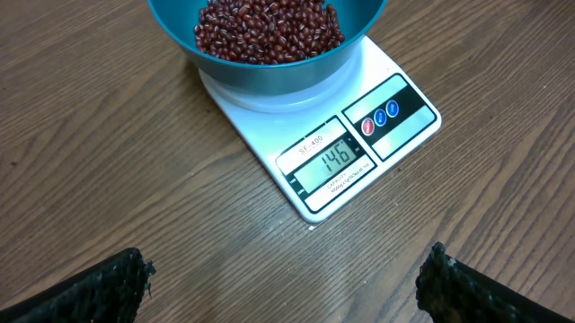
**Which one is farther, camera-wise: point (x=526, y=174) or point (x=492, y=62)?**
point (x=492, y=62)

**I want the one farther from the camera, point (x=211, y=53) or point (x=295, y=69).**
point (x=211, y=53)

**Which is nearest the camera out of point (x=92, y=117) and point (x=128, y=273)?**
point (x=128, y=273)

